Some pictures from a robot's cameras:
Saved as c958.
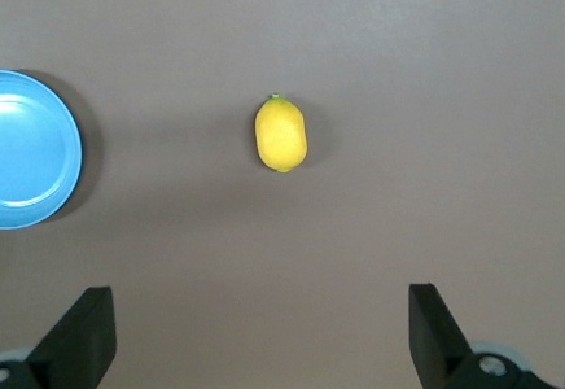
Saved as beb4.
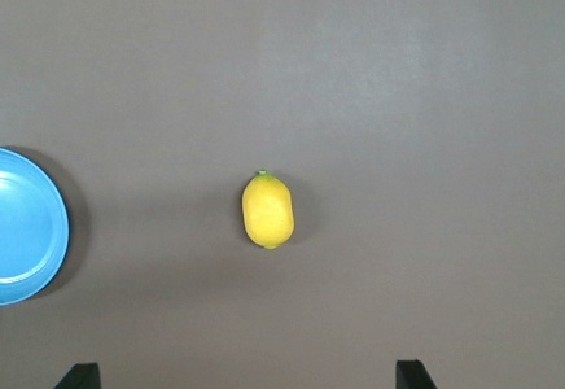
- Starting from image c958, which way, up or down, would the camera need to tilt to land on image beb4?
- up
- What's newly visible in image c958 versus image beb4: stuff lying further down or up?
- down
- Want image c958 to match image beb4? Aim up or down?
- up
